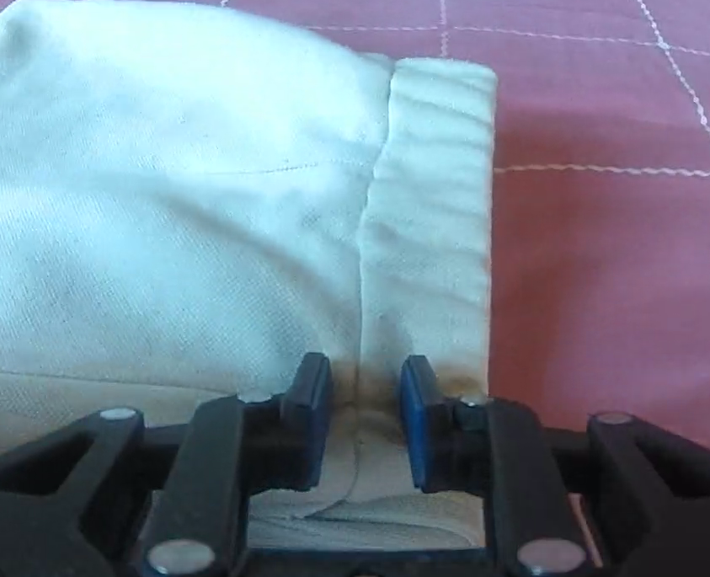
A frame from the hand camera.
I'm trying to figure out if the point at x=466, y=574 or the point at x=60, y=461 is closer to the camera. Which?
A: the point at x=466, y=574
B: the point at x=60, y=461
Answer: A
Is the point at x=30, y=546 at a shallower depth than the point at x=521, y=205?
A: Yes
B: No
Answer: A
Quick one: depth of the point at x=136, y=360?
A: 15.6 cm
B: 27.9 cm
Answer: A
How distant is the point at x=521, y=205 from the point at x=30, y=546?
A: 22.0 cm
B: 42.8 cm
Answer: A
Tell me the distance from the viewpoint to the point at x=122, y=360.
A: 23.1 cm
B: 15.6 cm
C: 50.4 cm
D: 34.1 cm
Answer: B
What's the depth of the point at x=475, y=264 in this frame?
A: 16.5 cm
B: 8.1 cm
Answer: A
